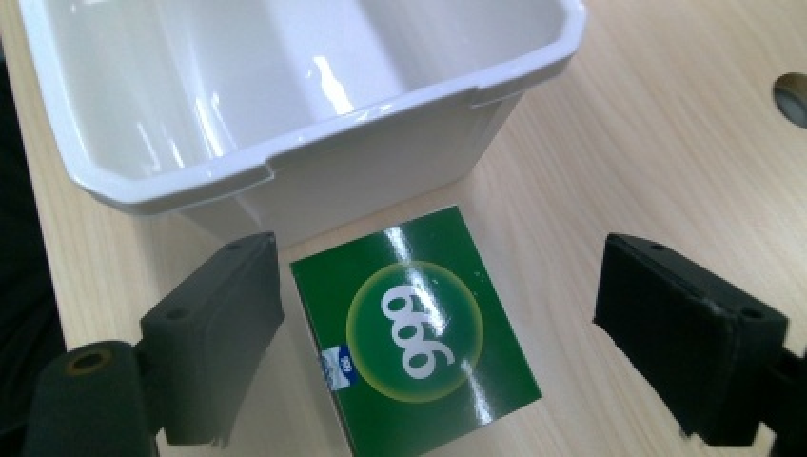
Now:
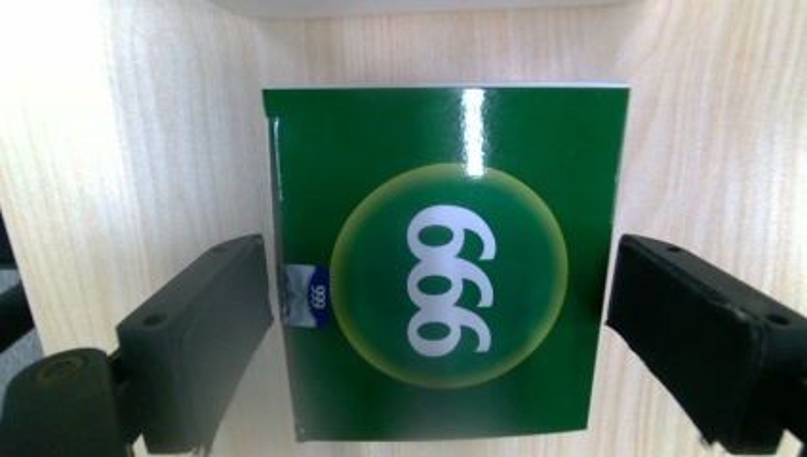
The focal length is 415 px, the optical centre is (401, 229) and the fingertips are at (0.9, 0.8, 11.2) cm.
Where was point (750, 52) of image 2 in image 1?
[542, 177]
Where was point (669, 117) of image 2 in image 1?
[520, 221]
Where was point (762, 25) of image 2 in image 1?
[539, 163]
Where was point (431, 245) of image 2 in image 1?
[396, 310]
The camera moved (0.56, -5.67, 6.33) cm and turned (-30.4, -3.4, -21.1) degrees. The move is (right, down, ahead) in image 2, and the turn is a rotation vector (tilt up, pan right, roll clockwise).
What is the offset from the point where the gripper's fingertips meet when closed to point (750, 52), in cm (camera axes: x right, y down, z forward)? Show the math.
Same point in image 1: (542, 177)
Lens distortion: small
Corrected for the turn = (542, 177) rotated by (30.4, 3.4, 21.1) degrees = (660, -7)
Disparity in x = 660 - 750 = -90 px
Pixels from centre = 660 - 401 = 259 px
Depth = (focal length × move right - pixels from centre × move ahead) / disparity = (415 × 0.56 - 259 × 6.33) / (-90) = (232.4 - 1639.47) / (-90) = -1407.07 / (-90) = 15.6 cm
Right of the camera ≈ 13.3 cm
Down from the camera ≈ -6.8 cm
From the fingertips = (right, down, depth) - fingertips = (13.3, -6.8, 15.6) - (0.9, 0.8, 11.2) = (12.4, -7.6, 4.4) cm
If I closed now, would that point be between the fingertips? no
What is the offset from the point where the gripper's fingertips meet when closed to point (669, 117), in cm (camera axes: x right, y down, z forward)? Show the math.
Same point in image 1: (520, 221)
Lens distortion: small
Corrected for the turn = (520, 221) rotated by (30.4, 3.4, 21.1) degrees = (604, 39)
Disparity in y = 39 - 117 = -78 px
Pixels from centre = 39 - 229 = -190 px
Depth = (focal length × move down - pixels from centre × move ahead) / disparity = (415 × (-5.67) - (-190) × 6.33) / (-78) = (-2353.05 - (-1202.7)) / (-78) = -1150.35 / (-78) = 14.7 cm
Right of the camera = (x - centre x) × depth / focal length = (669 - 401) × 14.7 / 415 = 9.5 cm
Down from the camera = (y - centre y) × depth / focal length = (117 - 229) × 14.7 / 415 = -4.0 cm
From the fingertips = (right, down, depth) - fingertips = (9.5, -4.0, 14.7) - (0.9, 0.8, 11.2) = (8.6, -4.8, 3.5) cm
If I closed now, would that point be between the fingertips? no
